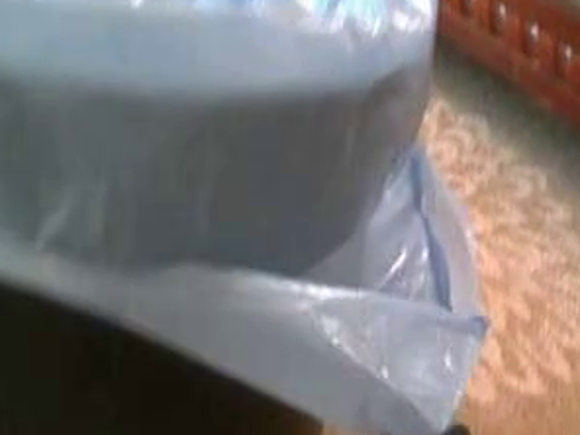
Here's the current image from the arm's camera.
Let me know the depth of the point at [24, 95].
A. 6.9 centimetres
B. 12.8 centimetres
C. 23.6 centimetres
B.

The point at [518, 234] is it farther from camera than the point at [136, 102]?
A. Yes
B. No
A.

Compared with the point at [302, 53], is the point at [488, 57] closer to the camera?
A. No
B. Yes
A.

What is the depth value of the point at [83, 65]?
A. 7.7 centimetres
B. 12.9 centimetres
B.

